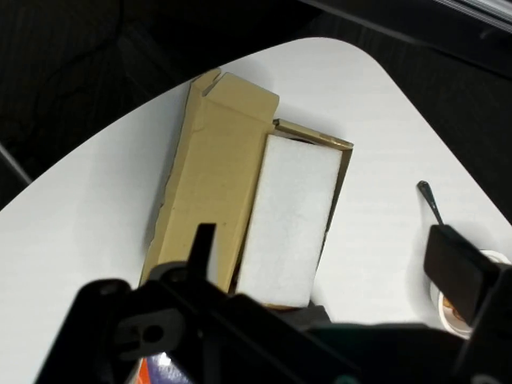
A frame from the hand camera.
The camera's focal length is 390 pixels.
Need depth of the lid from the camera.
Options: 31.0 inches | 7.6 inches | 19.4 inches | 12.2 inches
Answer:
19.4 inches
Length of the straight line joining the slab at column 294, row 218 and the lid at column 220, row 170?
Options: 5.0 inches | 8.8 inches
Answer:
5.0 inches
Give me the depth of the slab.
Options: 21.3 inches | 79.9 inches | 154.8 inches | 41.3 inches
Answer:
21.3 inches
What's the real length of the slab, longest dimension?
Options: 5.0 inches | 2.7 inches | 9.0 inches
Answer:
9.0 inches
